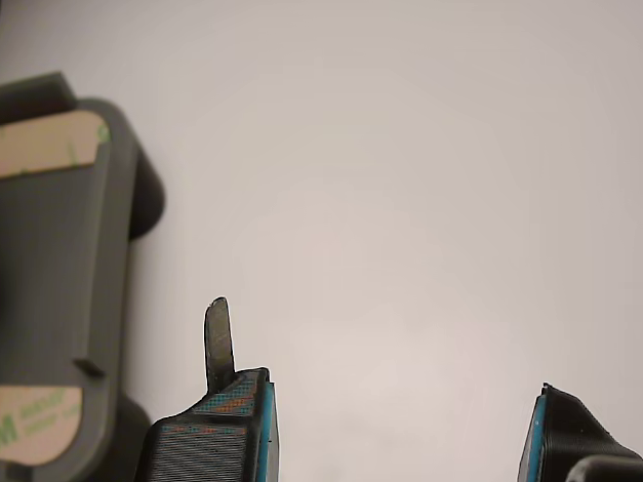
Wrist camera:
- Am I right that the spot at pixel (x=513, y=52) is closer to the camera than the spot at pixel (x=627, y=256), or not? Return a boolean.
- false
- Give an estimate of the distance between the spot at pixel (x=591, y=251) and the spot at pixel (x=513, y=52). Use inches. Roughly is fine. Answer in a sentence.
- The direct distance between the spot at pixel (x=591, y=251) and the spot at pixel (x=513, y=52) works out to 5 inches.
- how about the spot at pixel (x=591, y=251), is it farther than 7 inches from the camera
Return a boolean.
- true
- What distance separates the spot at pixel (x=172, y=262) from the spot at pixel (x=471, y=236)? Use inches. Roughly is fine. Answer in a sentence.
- The estimated distance from the spot at pixel (x=471, y=236) to the spot at pixel (x=172, y=262) is 5 inches.
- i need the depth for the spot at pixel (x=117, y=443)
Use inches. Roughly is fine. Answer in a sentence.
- The estimated depth of the spot at pixel (x=117, y=443) from the camera is 10 inches.
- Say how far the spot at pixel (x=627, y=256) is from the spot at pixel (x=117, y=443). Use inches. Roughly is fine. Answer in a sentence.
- The vector from the spot at pixel (x=627, y=256) to the spot at pixel (x=117, y=443) has a length of 9 inches.
